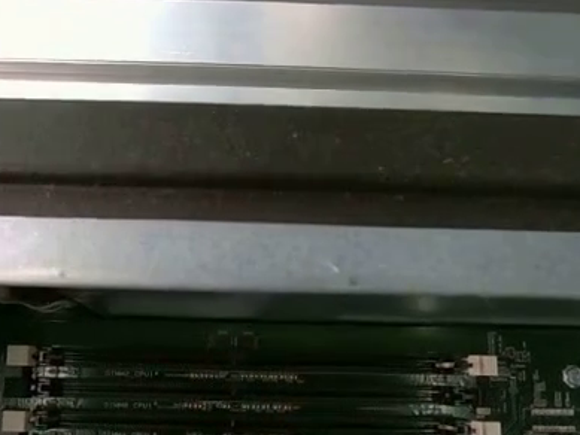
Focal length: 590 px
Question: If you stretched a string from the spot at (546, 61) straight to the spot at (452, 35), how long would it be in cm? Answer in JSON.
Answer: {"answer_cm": 4.2}

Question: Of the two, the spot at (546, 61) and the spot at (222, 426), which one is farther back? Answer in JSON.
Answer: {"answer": "spot at (546, 61)"}

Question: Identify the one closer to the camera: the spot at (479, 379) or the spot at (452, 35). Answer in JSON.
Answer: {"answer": "spot at (479, 379)"}

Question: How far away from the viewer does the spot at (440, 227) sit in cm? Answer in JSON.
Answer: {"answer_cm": 6.1}

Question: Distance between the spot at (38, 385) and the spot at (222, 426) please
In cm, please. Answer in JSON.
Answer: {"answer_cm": 6.3}

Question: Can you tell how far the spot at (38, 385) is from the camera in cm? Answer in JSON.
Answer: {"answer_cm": 18.0}

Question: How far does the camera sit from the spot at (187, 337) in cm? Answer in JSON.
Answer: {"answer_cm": 20.1}

